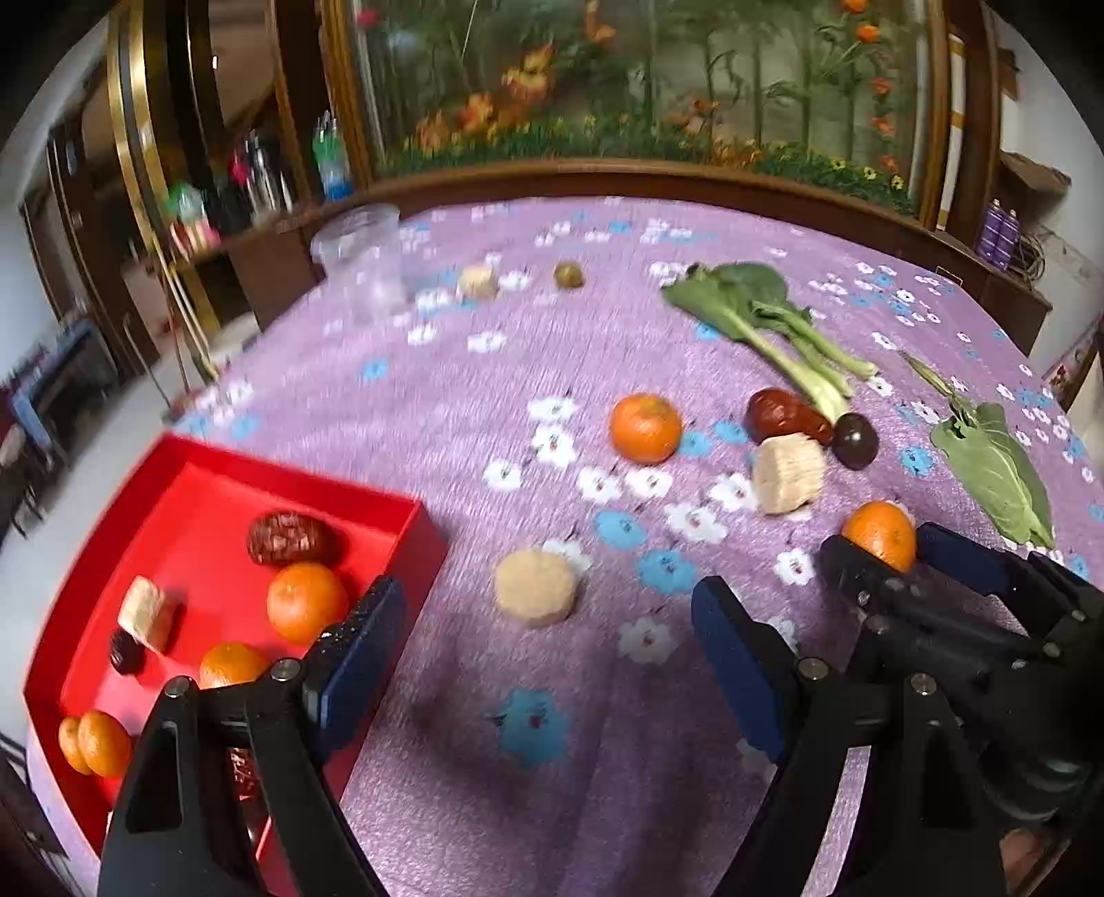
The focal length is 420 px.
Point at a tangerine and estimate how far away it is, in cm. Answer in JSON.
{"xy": [646, 425], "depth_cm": 18.1}
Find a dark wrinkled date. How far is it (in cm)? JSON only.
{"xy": [281, 537], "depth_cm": 15.2}
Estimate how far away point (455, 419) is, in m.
0.227
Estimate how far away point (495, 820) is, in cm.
10.0
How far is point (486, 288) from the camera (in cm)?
31.8
